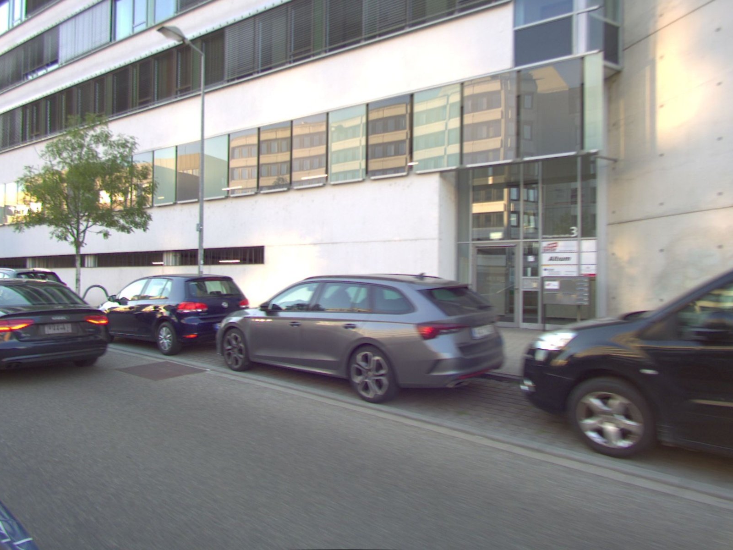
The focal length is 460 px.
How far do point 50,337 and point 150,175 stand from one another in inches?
327

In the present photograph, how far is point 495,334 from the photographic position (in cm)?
542

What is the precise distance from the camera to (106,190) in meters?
12.3

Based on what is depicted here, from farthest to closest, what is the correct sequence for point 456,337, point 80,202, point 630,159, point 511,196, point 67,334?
point 511,196
point 80,202
point 630,159
point 67,334
point 456,337

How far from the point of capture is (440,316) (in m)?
4.92

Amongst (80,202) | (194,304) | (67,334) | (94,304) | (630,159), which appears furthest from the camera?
(80,202)

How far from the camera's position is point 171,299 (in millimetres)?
8226

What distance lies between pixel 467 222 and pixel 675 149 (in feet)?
18.1

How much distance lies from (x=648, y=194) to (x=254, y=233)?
11092 mm

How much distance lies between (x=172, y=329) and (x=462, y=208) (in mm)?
8875

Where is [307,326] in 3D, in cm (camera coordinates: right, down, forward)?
(-77, 65, 590)

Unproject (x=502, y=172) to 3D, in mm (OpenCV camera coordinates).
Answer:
(4926, -3624, 16802)

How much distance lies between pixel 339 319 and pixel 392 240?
729cm

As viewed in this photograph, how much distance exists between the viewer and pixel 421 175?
40.4 feet

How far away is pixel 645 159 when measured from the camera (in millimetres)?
10434

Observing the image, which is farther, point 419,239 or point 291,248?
point 291,248

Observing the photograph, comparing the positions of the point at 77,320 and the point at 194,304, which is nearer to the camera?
the point at 77,320

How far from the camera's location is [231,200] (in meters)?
15.7

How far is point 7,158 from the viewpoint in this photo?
23650mm

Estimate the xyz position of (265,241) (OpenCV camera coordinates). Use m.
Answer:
(-3.32, -1.07, 14.88)

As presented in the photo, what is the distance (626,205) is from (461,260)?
4.36 meters

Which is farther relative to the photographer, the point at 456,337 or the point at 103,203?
the point at 103,203

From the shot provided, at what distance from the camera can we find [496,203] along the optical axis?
664 inches
